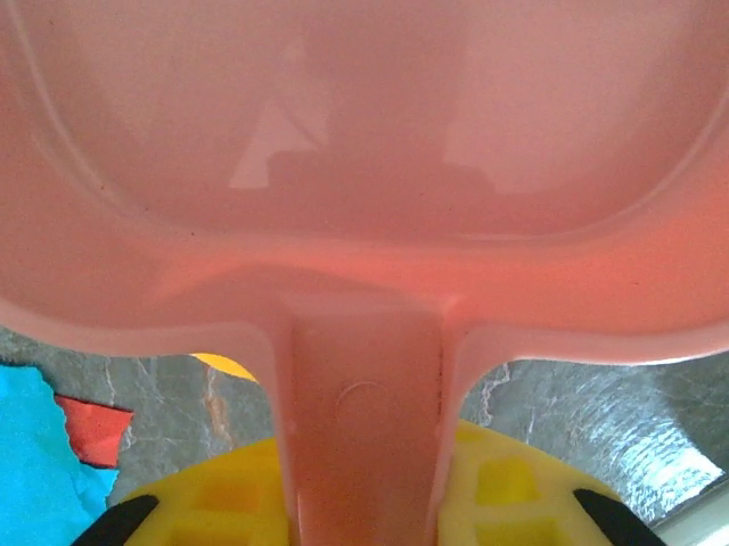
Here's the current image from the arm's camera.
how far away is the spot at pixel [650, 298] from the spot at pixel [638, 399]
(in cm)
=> 9.4 cm
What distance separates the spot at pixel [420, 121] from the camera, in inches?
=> 3.1 in
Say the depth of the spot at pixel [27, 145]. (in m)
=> 0.076 m
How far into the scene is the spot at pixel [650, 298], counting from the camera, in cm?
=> 6.5 cm
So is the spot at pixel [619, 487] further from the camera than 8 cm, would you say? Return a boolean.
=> True
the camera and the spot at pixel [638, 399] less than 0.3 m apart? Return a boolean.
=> True
